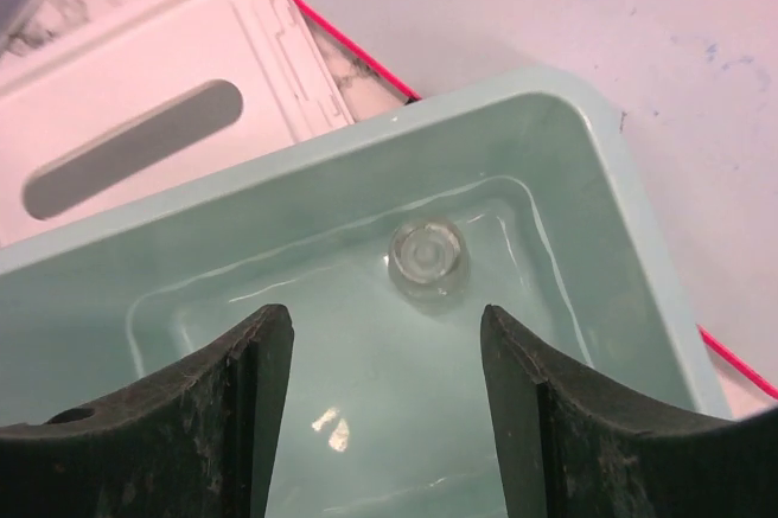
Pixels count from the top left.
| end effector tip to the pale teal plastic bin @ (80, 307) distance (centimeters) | 20.4 |
